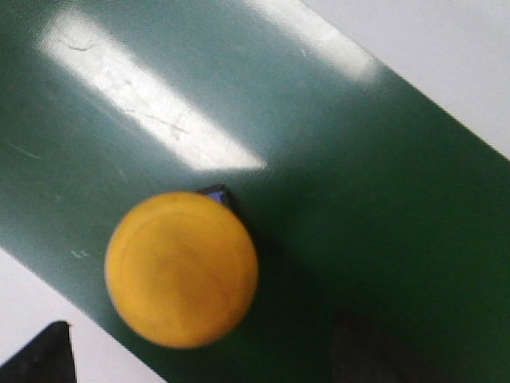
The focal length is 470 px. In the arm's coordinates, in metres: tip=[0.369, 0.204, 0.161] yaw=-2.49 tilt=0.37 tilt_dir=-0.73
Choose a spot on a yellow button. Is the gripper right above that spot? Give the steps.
Yellow button: at (183, 268)
Going straight down, the gripper lands at: (208, 349)
Gap right in the picture ≈ -0.006 m
Gap up in the picture ≈ 0.021 m
Picture right, in the arm's axes = (cos(yaw), sin(yaw)) = (cos(-2.49), sin(-2.49)) = (-0.795, -0.606)
Picture up, in the arm's axes = (-sin(yaw), cos(yaw)) = (0.606, -0.795)
Move = gap right × picture right + gap up × picture up = -0.006 × (-0.795, -0.606) + 0.021 × (0.606, -0.795) = (0.017, -0.013) m
Goal = tip + move = (0.369, 0.204) + (0.017, -0.013) = (0.386, 0.191) m
Distance to move = √(0.017² + (-0.013)²) = 0.021 m
Lined up (within 0.02 m)? 0.021 ≥ 0.02, so no
